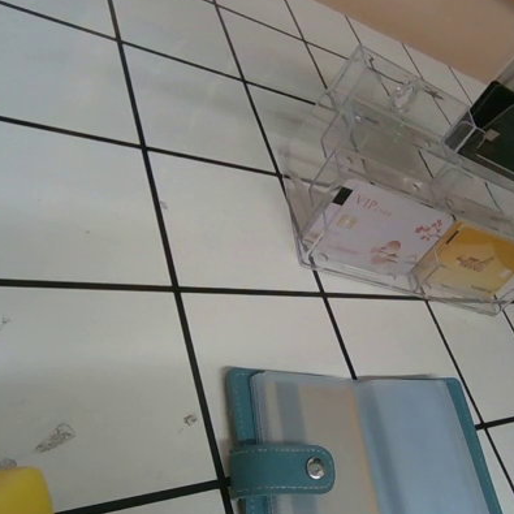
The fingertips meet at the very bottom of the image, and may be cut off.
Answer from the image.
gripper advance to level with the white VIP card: 10.3 in.
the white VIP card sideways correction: Right 2.1 in.
